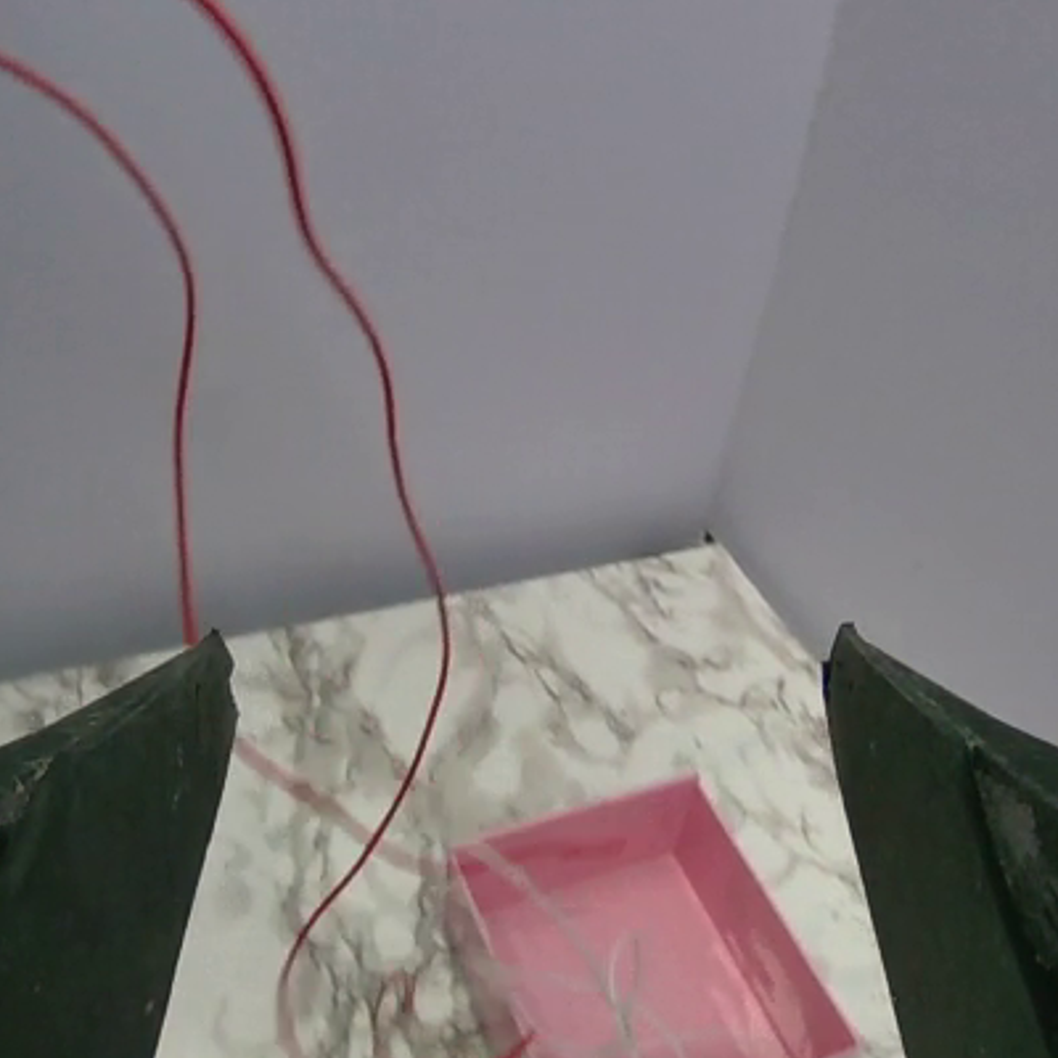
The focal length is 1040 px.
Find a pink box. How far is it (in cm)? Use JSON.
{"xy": [649, 868], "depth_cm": 62.2}
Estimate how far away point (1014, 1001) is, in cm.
8.9
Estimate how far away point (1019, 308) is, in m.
0.572
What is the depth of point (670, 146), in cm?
66.4
